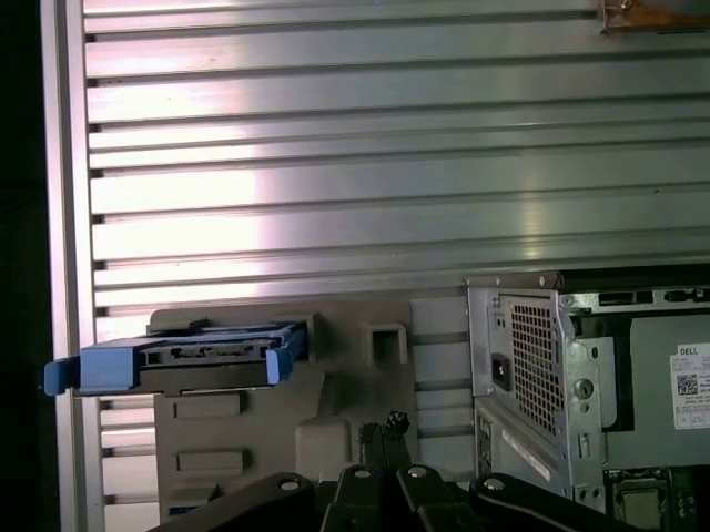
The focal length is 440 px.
Distance of the point at (624, 388) from the lens?
(A) 0.070 m (B) 0.206 m (C) 0.354 m (D) 0.120 m
B
Distance of the point at (298, 210) from the lens?
(A) 0.084 m (B) 0.375 m (C) 0.178 m (D) 0.040 m
B
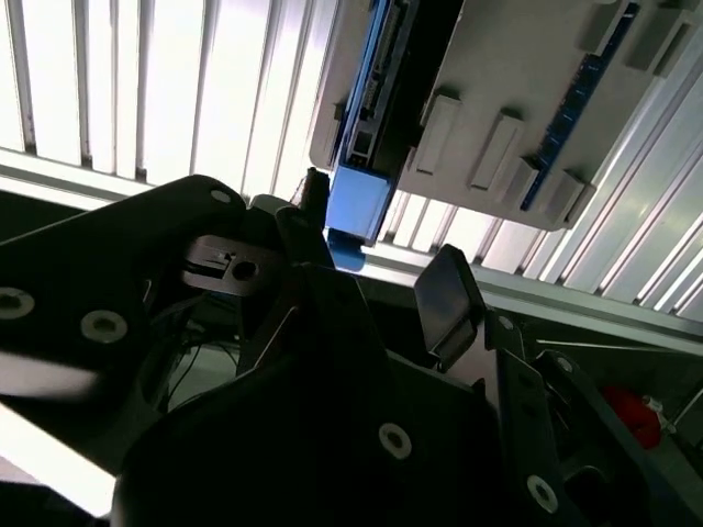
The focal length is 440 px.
Distance of the point at (434, 317) from the lens?
(A) 0.140 m (B) 0.212 m
A
Distance of the point at (55, 147) from the lens?
(A) 0.091 m (B) 0.170 m (C) 0.317 m
C
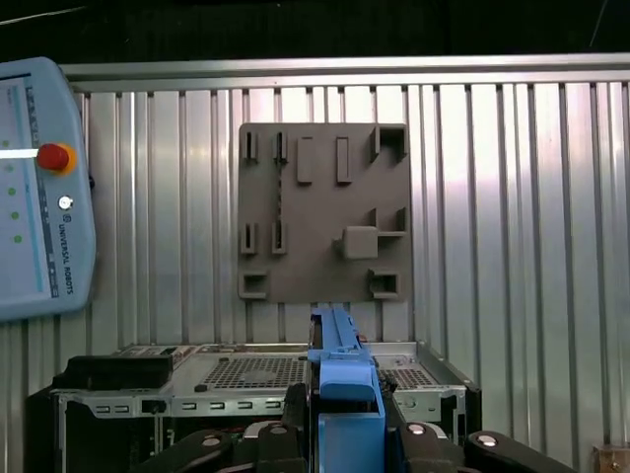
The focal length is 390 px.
Distance of the point at (527, 139) from the lens?
(A) 0.483 m (B) 0.260 m (C) 0.140 m (D) 0.898 m
A
Distance of the point at (568, 176) from the lens?
(A) 0.481 m (B) 0.300 m
A
